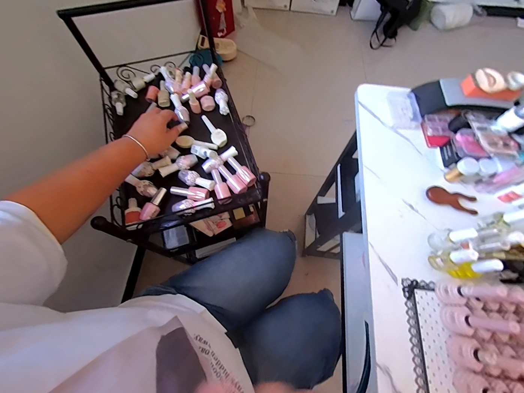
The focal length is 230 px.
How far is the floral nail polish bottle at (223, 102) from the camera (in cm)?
62.7
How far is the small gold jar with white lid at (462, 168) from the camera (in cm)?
43.5
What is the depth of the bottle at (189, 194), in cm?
51.7
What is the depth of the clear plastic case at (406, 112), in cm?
51.4
